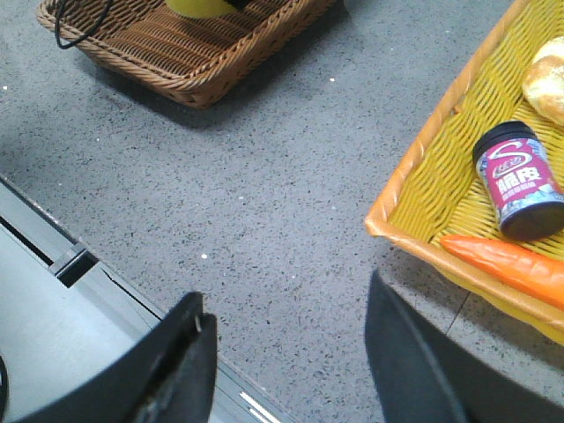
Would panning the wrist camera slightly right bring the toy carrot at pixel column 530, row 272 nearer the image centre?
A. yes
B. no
A
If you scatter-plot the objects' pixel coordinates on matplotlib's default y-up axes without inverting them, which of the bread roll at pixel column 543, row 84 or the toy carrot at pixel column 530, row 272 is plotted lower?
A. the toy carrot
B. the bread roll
B
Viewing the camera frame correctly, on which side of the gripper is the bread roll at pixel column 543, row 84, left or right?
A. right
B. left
A
